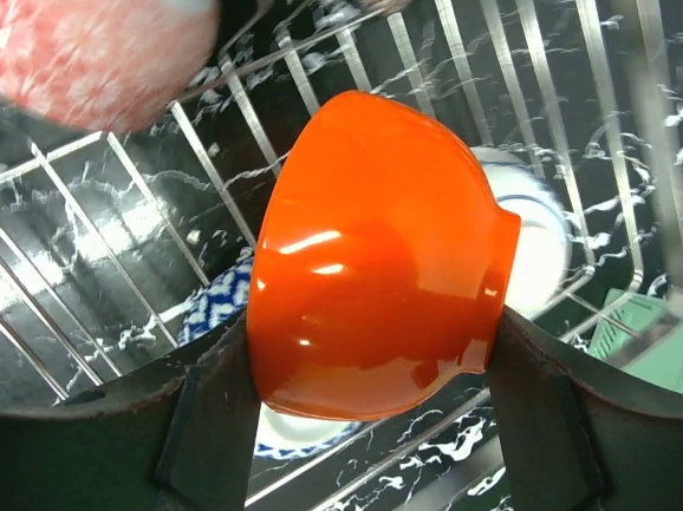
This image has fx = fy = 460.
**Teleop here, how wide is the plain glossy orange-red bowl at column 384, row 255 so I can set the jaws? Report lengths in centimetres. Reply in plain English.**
Around 6.6 centimetres across.

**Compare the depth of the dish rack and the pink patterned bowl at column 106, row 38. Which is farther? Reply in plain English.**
My answer is the dish rack.

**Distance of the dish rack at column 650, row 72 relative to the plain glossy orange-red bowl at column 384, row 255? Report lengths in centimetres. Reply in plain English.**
Estimated: 33.8 centimetres.

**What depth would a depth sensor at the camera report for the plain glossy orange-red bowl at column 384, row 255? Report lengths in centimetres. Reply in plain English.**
That's 11.0 centimetres.

